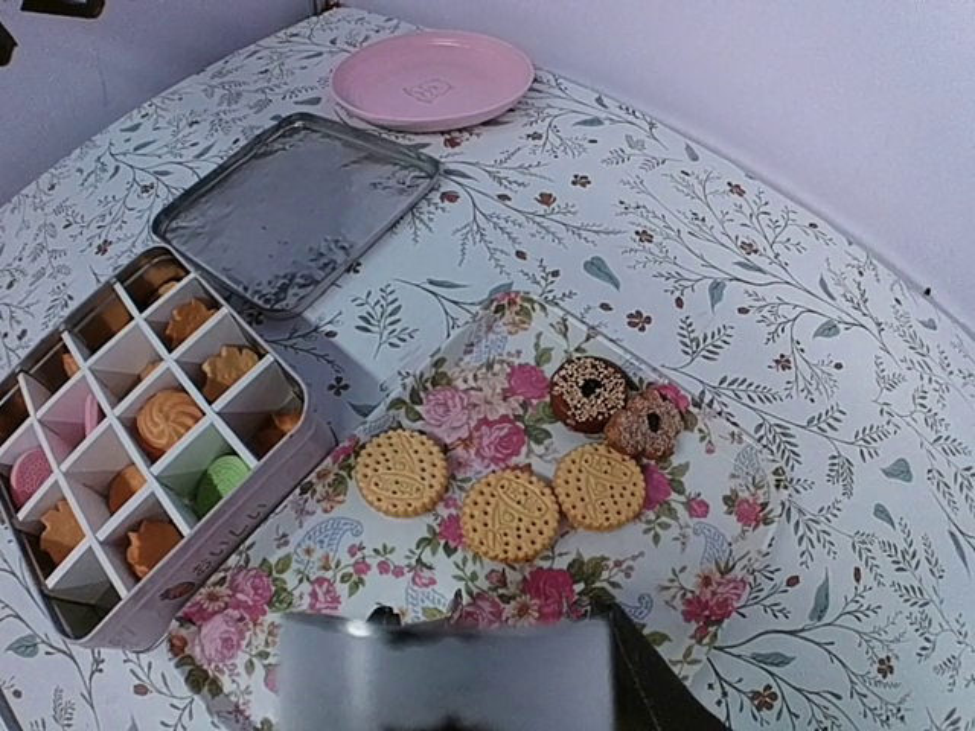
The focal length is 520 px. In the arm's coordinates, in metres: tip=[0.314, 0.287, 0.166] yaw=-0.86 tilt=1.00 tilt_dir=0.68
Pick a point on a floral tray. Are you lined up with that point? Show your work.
Floral tray: at (326, 555)
Going straight down, the gripper lands at: (483, 644)
Offset right in the picture ≈ -0.079 m
Offset up in the picture ≈ 0.043 m
Picture right, in the arm's axes = (cos(yaw), sin(yaw)) = (cos(-0.86), sin(-0.86)) = (0.652, -0.758)
Picture up, in the arm's axes = (-sin(yaw), cos(yaw)) = (0.758, 0.652)
Move = offset right · picture right + offset up · picture up = -0.079 · (0.652, -0.758) + 0.043 · (0.758, 0.652) = (-0.019, 0.088) m
Target = tip + move = (0.314, 0.287) + (-0.019, 0.088) = (0.295, 0.375) m
Distance to move = √((-0.019)² + 0.088²) = 0.090 m
Lined up (within 0.02 m)? 0.090 ≥ 0.02, so no
